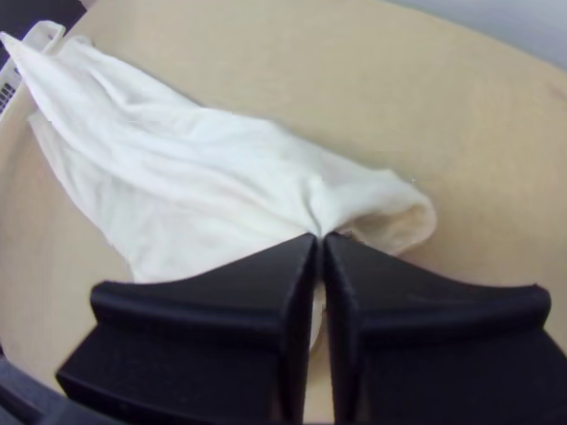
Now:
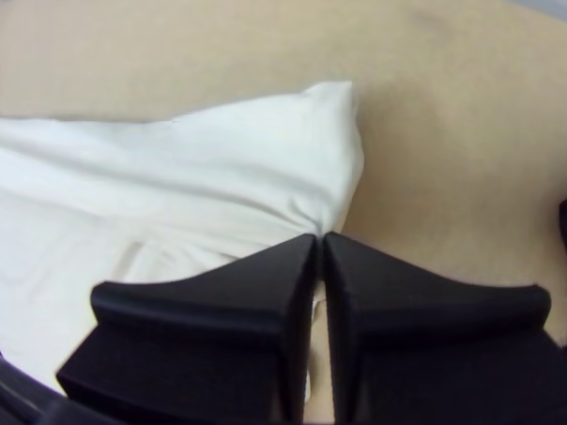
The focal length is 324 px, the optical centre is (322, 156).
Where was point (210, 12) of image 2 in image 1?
[428, 51]
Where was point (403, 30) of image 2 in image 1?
[548, 100]
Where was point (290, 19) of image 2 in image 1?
[486, 74]
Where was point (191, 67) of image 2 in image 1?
[418, 84]
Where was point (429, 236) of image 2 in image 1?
[559, 218]
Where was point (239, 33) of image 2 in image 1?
[453, 73]
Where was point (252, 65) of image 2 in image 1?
[464, 96]
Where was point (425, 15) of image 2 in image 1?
[560, 94]
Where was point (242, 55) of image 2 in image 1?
[456, 88]
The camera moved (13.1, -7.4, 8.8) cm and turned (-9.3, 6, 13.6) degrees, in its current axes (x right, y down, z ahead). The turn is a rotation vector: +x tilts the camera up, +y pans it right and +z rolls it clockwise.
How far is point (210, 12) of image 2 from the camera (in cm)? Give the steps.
Match in image 1: (428, 51)
Lens distortion: too large to triangulate
Estimated depth ≈ 21.9 cm
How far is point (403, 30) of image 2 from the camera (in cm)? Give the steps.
Match in image 1: (548, 100)
Lens distortion: too large to triangulate
Estimated depth ≈ 19.2 cm
